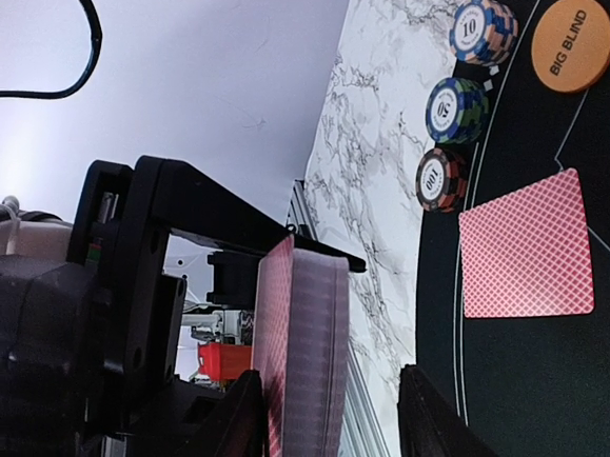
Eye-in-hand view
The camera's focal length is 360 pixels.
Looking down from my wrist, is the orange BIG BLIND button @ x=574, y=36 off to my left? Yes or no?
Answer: no
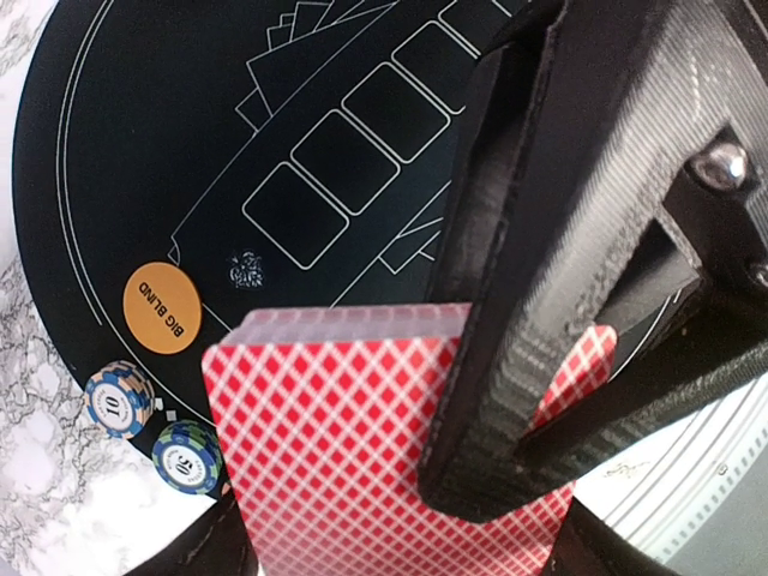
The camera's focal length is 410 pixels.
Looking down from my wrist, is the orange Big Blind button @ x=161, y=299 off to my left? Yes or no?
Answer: yes
